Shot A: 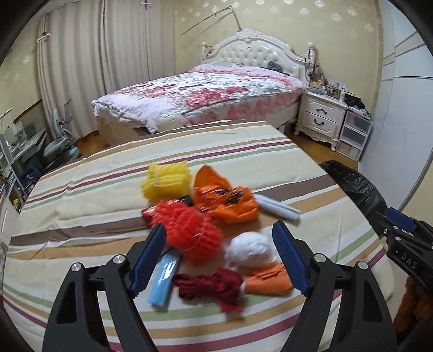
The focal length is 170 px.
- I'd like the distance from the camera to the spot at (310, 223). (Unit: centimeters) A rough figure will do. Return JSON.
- {"result_cm": 20}
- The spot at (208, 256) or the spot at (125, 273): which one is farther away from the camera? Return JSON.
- {"result": "spot at (208, 256)"}
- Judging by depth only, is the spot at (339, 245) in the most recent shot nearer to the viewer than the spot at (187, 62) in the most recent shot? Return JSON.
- {"result": true}
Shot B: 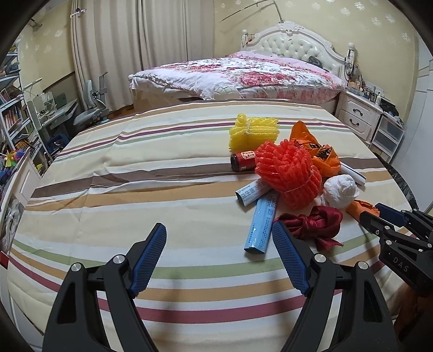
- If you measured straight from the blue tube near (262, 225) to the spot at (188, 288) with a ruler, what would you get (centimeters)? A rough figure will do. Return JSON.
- {"result_cm": 9}
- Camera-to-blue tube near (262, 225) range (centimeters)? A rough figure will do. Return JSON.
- {"result_cm": 15}
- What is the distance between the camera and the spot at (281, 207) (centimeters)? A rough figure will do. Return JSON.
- {"result_cm": 17}
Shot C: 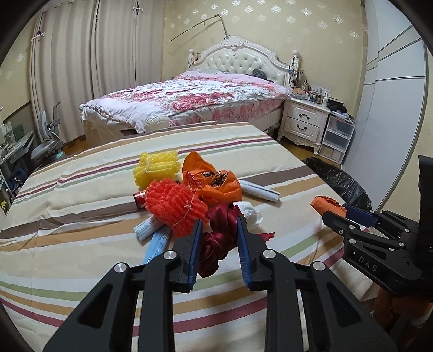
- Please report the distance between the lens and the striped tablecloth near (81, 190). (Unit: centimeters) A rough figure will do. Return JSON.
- {"result_cm": 24}
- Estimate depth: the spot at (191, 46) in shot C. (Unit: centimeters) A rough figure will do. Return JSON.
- {"result_cm": 227}
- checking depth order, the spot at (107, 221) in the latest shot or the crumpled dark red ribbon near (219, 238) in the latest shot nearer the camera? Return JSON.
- {"result": "crumpled dark red ribbon near (219, 238) in the latest shot"}
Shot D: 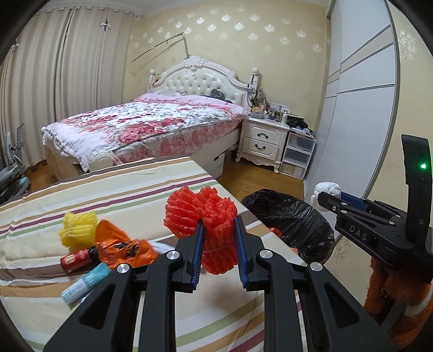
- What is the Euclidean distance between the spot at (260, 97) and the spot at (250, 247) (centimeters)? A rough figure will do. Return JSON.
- {"result_cm": 224}
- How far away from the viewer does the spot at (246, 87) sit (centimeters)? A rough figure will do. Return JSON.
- {"result_cm": 190}
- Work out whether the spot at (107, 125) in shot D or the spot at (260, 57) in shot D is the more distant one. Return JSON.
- {"result": "spot at (260, 57) in shot D"}
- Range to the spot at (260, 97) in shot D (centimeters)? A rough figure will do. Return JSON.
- {"result_cm": 193}
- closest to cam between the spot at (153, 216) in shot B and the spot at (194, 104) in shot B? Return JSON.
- {"result": "spot at (153, 216) in shot B"}
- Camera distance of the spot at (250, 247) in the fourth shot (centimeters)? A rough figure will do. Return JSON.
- {"result_cm": 8}
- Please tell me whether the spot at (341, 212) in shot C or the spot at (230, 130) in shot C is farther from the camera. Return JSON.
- {"result": "spot at (230, 130) in shot C"}
